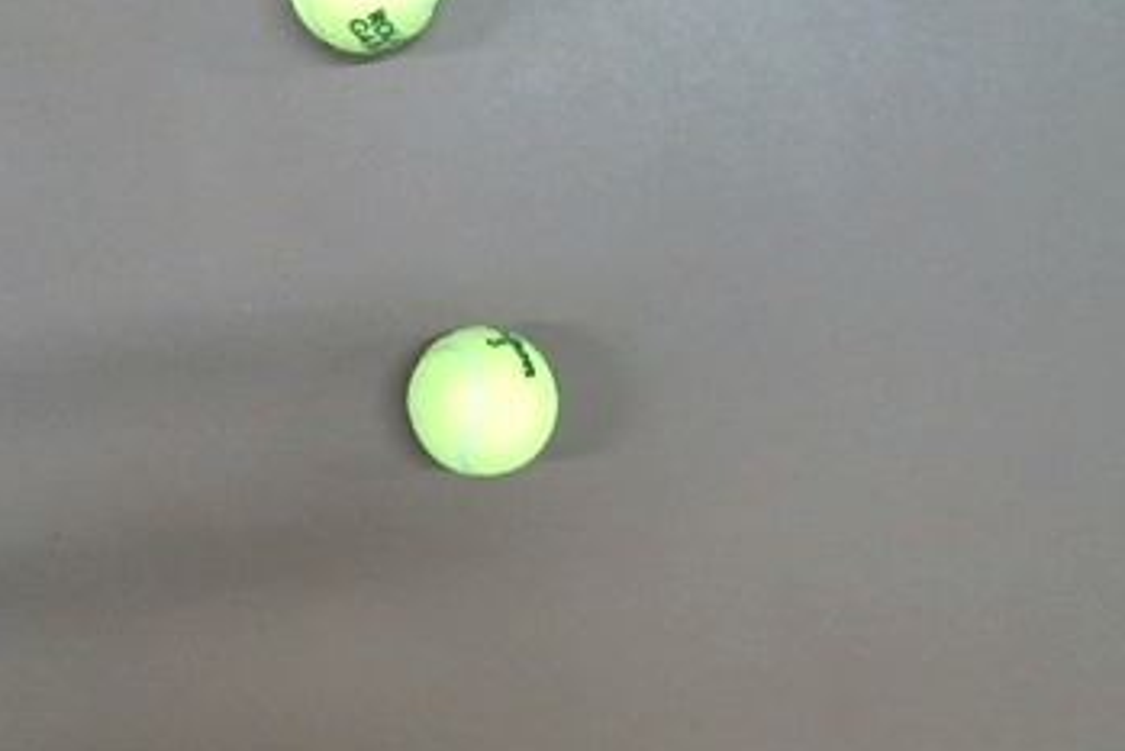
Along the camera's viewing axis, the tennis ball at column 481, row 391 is 54 cm out.
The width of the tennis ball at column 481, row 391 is 7 cm.
